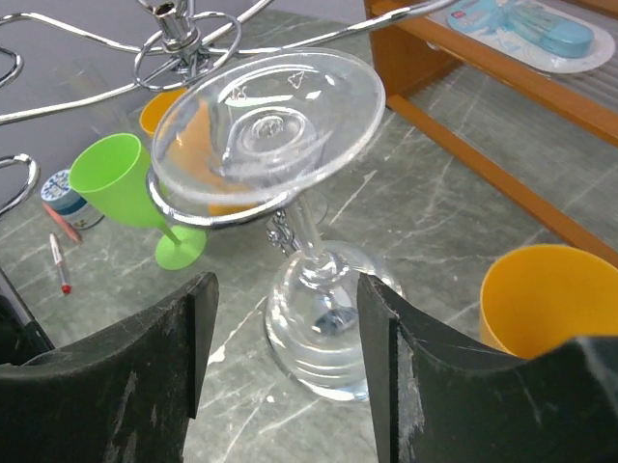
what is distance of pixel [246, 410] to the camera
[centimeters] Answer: approx. 41.5 centimeters
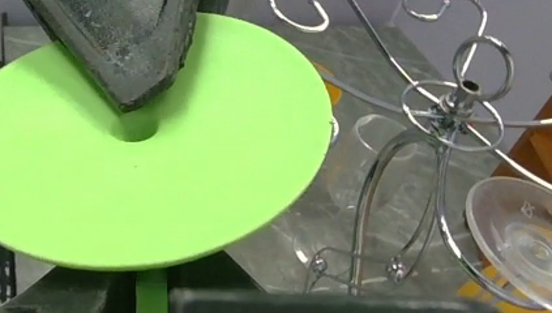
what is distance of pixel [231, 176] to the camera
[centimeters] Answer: approx. 9.7 centimeters
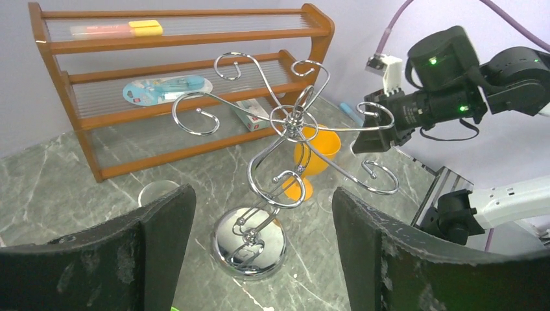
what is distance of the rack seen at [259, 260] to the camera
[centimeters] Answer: approx. 50.6 centimeters
